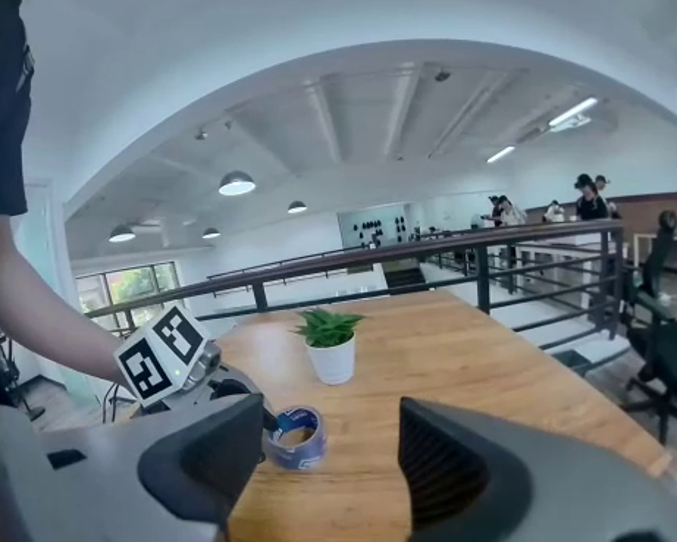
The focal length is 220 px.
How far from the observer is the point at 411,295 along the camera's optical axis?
1.015 metres

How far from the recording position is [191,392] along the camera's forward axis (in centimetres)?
18.5

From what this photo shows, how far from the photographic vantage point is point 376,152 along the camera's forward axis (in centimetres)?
608.7

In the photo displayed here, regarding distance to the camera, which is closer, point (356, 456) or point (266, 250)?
point (356, 456)

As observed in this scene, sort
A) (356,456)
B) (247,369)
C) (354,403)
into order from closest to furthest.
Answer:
(356,456) → (354,403) → (247,369)

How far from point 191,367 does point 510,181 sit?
8.314 m

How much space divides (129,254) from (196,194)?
2.416 m

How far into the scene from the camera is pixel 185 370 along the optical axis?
17.2 cm

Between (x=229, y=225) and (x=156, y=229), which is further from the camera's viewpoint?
(x=229, y=225)

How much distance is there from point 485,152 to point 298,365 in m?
7.694

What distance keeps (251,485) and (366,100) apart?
16.610ft

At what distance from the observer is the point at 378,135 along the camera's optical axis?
5.180 meters

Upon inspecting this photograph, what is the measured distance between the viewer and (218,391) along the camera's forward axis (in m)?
0.226

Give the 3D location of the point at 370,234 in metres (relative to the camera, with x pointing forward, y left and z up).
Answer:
(7.280, -1.064, 1.214)

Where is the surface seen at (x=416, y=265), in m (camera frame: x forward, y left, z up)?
(6.704, -2.401, 0.202)

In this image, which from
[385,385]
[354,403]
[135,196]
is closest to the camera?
[354,403]

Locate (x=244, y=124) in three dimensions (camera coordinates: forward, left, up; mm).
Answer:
(3588, 1701, 2777)

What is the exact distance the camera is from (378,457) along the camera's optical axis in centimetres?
24.3

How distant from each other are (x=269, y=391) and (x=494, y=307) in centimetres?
125.9

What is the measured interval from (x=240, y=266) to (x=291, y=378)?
23.841 ft

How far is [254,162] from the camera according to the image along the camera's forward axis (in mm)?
5052

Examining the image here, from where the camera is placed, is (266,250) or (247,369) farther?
(266,250)

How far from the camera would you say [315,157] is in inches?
227.47
